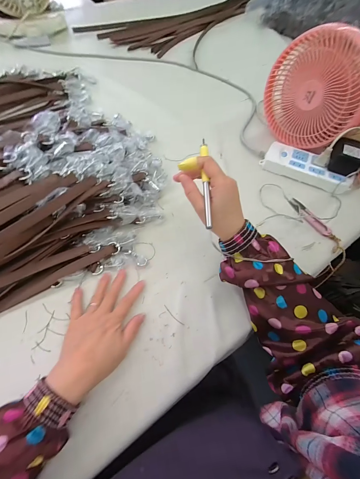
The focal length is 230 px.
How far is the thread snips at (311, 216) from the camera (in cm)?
46.1
